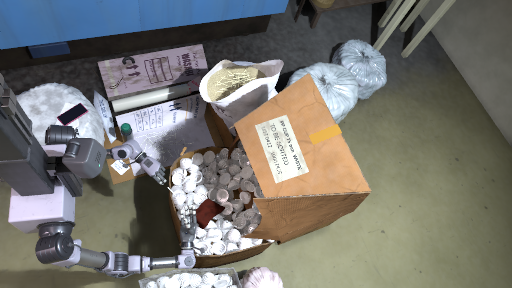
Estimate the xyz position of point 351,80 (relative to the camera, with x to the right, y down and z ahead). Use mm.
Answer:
(710, -472, 2880)

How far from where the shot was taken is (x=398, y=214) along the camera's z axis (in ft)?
9.342

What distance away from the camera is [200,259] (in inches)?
82.20

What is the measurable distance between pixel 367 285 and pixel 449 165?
49.43 inches

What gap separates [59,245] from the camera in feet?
4.449

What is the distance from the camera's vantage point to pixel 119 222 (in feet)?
7.983

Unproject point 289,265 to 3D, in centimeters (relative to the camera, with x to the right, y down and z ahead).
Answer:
(21.8, 79.2, 252.7)

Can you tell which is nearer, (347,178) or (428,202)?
(347,178)

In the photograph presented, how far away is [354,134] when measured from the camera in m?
3.079

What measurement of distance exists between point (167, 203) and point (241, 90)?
0.889 metres

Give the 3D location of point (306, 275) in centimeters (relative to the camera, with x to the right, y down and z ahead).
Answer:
(32.9, 85.5, 252.1)

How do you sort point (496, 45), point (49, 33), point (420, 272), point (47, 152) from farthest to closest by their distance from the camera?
1. point (496, 45)
2. point (420, 272)
3. point (49, 33)
4. point (47, 152)

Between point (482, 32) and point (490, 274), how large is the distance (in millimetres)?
1977

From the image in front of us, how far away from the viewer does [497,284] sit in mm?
2762

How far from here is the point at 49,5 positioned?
2.290 m

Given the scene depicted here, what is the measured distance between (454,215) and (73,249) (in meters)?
2.656

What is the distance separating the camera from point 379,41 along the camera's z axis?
3343 mm

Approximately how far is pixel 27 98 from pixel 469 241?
10.250 ft

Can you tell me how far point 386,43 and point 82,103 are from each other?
105.32 inches

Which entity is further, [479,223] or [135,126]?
[479,223]

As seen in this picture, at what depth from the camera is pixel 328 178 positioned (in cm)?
173.6

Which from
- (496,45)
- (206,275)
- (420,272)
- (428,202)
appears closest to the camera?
(206,275)

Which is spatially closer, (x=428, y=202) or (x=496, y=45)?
(x=428, y=202)
